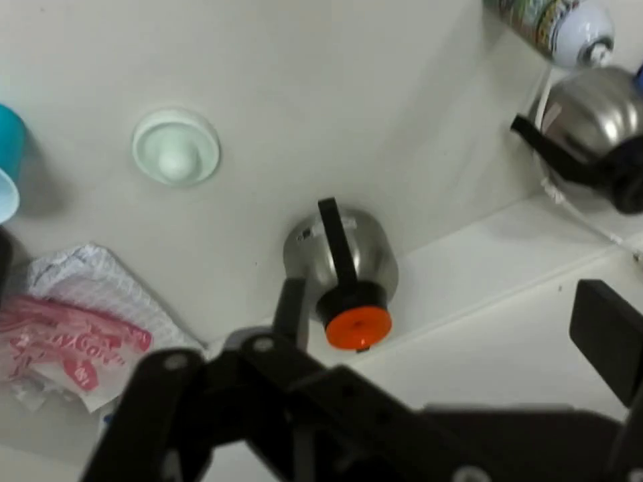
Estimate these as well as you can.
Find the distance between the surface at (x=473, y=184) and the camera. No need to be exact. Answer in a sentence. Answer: From the look of it, the surface at (x=473, y=184) is 77 cm from the camera.
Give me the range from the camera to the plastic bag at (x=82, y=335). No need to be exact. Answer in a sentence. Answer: Measured from the camera, the plastic bag at (x=82, y=335) is 71 cm away.
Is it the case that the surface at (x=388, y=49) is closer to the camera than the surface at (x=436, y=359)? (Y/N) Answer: Y
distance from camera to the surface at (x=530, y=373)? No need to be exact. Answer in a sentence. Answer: The camera is separated from the surface at (x=530, y=373) by 68 cm.
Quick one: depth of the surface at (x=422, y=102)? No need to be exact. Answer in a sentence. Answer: The photo places the surface at (x=422, y=102) at a depth of 64 cm.
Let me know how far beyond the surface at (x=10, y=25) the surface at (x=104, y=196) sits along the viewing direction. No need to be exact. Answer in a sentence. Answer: How much farther the surface at (x=104, y=196) is than the surface at (x=10, y=25) from the camera: 17 cm.
